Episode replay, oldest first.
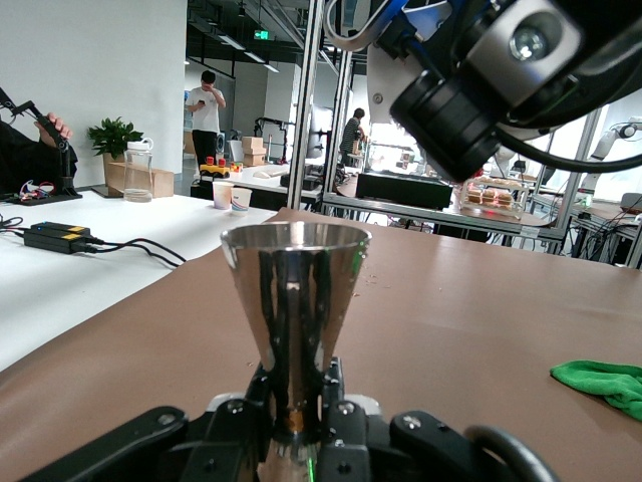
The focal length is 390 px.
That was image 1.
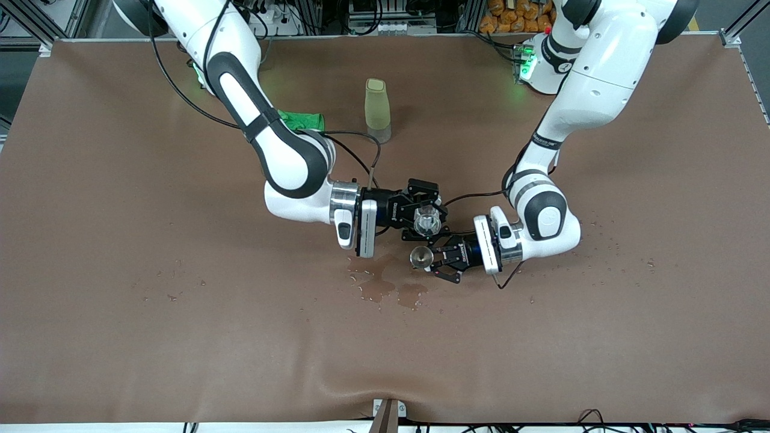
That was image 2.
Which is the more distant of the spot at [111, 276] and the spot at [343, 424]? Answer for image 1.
spot at [111, 276]
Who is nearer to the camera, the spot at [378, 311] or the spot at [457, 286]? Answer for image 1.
spot at [378, 311]
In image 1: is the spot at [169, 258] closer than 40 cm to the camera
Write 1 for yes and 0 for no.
0
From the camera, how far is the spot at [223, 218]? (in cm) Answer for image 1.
122.1
